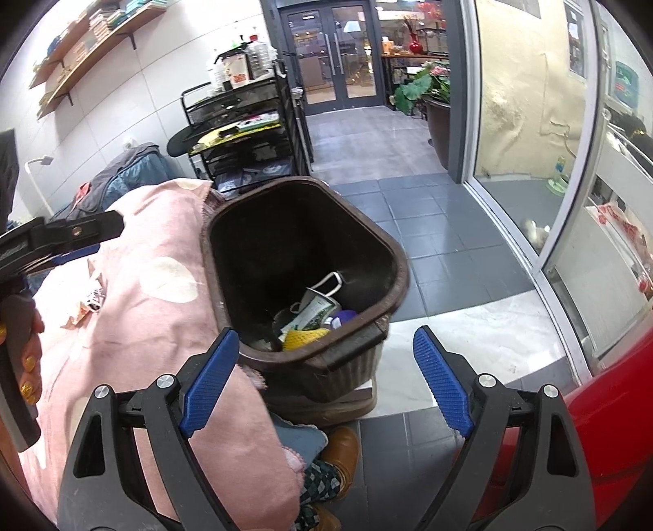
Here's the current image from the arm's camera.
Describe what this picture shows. An open gripper with blue pads is held over a dark brown bin containing a few items, beside pink fabric in a tiled room with glass doors and shelves.
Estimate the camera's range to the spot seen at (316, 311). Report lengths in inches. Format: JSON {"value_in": 20.4}
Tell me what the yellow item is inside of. A dark brown bin
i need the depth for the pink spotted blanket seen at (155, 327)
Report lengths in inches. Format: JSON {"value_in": 6.8}
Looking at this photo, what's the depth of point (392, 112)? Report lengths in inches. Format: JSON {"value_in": 127.0}
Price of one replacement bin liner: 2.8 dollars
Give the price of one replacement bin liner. One replacement bin liner costs 2.8 dollars.
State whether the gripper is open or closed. The gripper is open.
